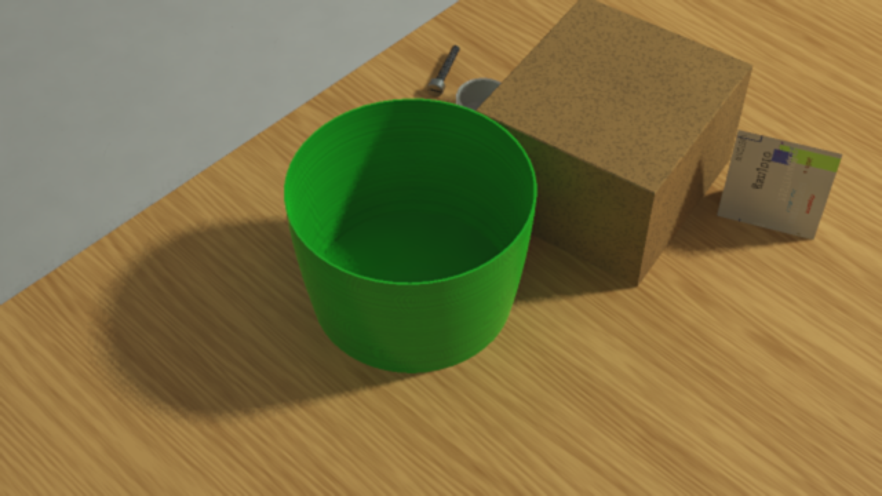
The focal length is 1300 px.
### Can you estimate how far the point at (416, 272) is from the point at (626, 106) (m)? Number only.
0.156

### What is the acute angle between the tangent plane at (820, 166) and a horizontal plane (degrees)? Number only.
90

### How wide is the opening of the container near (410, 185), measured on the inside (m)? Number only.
0.133

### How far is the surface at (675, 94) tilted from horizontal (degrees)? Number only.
0

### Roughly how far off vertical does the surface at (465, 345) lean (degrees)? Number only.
8

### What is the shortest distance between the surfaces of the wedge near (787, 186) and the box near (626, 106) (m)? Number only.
0.008

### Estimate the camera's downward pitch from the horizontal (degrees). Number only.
50

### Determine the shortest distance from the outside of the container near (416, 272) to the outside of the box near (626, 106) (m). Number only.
0.008

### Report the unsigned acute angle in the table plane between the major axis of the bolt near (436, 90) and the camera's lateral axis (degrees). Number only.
71

